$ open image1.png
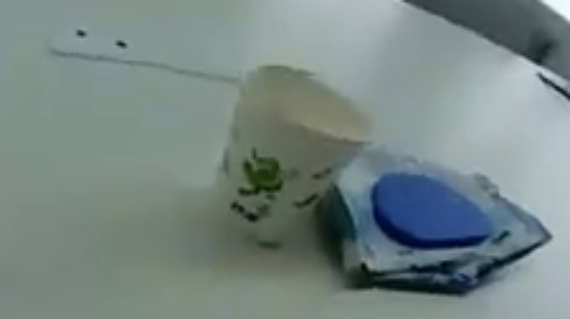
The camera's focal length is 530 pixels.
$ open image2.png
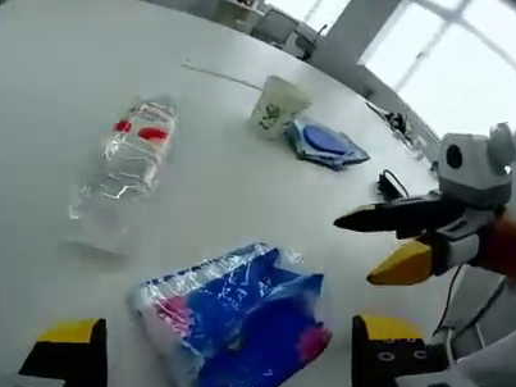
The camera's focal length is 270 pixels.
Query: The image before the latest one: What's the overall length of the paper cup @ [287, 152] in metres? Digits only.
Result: 0.089
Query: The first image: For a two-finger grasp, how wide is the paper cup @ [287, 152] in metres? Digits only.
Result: 0.062
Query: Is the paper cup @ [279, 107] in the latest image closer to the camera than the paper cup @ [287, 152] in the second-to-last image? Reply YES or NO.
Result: NO
